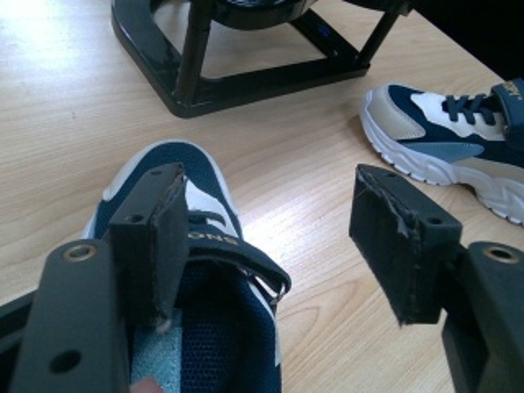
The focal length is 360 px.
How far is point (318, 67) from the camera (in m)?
0.385
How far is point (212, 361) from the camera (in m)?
0.136
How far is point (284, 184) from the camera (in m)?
0.286
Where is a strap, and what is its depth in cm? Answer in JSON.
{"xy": [513, 94], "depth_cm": 30.6}
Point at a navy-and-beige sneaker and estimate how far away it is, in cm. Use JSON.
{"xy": [488, 143], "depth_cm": 30.6}
